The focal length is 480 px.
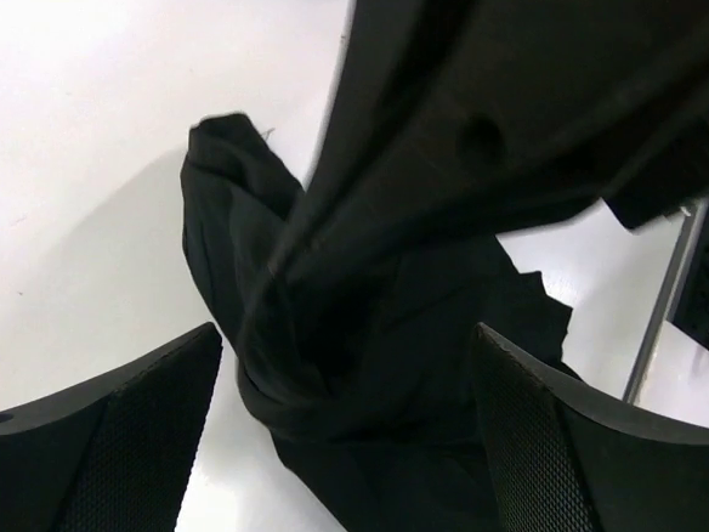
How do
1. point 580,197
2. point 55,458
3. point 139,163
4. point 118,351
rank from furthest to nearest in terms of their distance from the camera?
point 139,163, point 118,351, point 580,197, point 55,458

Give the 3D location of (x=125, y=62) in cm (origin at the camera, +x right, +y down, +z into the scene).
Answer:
(-20.2, -18.0, 42.5)

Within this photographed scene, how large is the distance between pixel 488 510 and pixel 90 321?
31.8cm

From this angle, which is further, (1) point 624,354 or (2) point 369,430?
(1) point 624,354

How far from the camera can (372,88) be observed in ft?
0.257

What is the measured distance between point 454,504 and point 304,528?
0.109m

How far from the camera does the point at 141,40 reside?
43.8 cm

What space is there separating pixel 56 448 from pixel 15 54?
0.458 meters

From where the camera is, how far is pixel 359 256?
0.108 metres

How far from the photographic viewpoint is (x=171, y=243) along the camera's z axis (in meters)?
0.372

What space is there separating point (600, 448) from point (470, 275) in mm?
328

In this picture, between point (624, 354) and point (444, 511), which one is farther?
point (624, 354)

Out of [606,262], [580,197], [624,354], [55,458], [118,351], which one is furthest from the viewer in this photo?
[606,262]

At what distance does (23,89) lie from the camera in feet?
1.290

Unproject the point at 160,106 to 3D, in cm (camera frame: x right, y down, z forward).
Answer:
(-16.8, -13.8, 41.7)

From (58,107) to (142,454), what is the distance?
394 mm

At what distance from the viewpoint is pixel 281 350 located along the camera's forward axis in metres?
0.146

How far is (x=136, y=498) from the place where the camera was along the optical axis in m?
0.096

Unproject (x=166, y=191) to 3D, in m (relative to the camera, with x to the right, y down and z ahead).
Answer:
(-0.151, -0.060, 0.388)

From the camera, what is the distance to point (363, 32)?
0.076 metres

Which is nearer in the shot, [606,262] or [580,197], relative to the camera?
[580,197]

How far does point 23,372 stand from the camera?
315mm

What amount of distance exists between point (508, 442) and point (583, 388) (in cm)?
2.7
